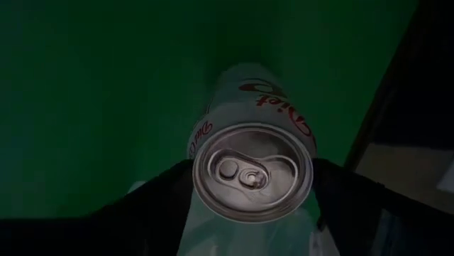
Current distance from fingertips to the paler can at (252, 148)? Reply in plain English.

The paler can at (252, 148) is located 1.5 cm from the end effector's fingertips.

